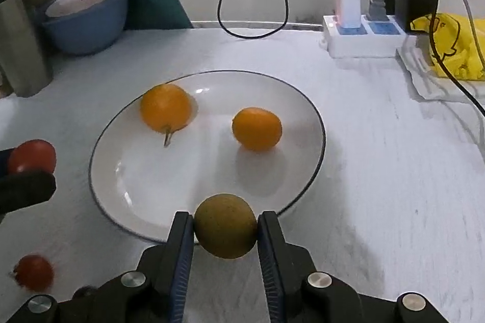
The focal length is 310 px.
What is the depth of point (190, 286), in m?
0.174
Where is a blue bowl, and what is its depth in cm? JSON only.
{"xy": [82, 22], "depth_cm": 38.1}
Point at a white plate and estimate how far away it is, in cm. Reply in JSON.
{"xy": [142, 181], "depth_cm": 23.8}
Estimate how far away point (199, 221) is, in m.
0.118
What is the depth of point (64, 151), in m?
0.287
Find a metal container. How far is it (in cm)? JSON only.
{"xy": [3, 20], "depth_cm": 30.2}
